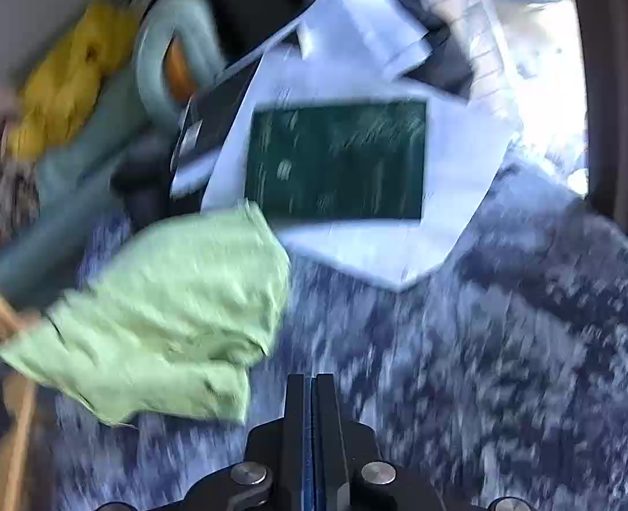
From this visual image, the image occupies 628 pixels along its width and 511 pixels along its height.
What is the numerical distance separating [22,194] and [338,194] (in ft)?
3.066

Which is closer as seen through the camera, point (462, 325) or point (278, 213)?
point (462, 325)

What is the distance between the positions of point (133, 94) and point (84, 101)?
13.4cm

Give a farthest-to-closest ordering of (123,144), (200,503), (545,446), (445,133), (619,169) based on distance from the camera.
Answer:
(123,144) → (445,133) → (619,169) → (545,446) → (200,503)

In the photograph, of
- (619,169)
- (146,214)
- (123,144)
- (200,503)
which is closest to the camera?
(200,503)

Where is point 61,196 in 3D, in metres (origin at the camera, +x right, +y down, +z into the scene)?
(-0.622, -0.153, 0.931)

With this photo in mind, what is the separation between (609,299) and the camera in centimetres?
26.3

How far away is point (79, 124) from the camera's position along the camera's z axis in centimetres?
88.6

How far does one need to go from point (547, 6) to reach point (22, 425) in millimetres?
1301

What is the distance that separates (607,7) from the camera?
20.2cm

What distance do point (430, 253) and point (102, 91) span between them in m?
0.886

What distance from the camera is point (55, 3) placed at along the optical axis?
109.6 cm

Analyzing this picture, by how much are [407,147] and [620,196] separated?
0.205 m

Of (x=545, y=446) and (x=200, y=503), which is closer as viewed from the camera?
(x=200, y=503)

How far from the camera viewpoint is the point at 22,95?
3.039 feet

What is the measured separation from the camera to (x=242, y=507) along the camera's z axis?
0.058 metres

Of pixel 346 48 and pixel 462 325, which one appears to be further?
pixel 346 48

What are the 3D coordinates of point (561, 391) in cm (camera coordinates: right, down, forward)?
(16.6, 8.9, 24.4)

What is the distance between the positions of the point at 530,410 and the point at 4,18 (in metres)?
1.756

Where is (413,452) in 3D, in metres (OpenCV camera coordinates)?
(0.068, 0.133, 0.267)

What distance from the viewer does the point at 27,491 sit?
37.1 cm

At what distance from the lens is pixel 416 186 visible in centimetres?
39.3

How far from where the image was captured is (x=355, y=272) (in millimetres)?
384
